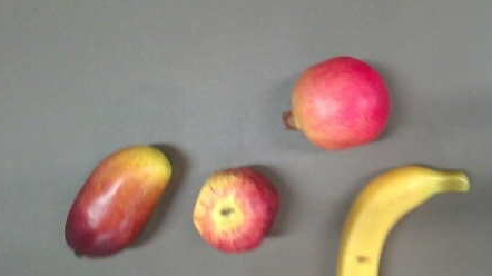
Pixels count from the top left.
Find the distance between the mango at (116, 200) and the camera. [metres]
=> ~0.367 metres
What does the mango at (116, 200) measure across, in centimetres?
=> ~6.2 centimetres
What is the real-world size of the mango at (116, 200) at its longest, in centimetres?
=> ~11.7 centimetres
